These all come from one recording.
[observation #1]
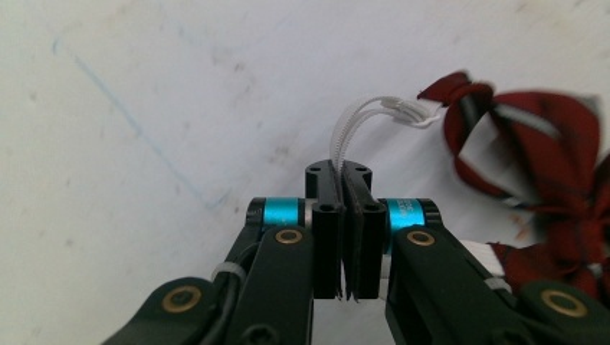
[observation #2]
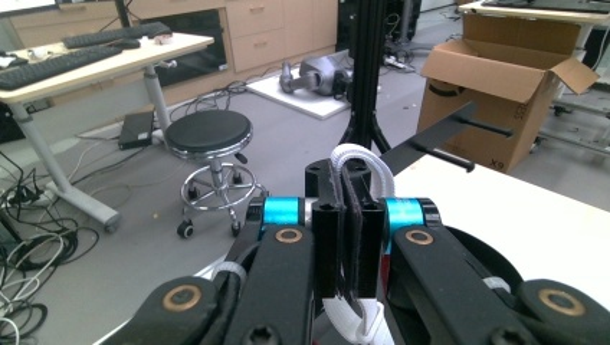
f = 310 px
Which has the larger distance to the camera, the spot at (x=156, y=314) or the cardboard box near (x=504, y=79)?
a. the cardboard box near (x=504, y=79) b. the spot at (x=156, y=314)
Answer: a.
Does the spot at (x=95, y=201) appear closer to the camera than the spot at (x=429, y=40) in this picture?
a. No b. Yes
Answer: b.
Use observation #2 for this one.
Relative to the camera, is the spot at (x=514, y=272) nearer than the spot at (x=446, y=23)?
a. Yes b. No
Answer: a.
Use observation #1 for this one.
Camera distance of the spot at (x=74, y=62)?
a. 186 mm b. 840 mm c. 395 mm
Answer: a.
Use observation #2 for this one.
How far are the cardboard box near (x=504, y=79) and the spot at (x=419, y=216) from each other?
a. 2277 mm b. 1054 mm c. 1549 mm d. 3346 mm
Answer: c.
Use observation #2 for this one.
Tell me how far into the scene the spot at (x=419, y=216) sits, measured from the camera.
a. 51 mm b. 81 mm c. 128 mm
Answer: b.
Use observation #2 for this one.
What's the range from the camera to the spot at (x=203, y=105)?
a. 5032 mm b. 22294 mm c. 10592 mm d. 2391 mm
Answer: d.
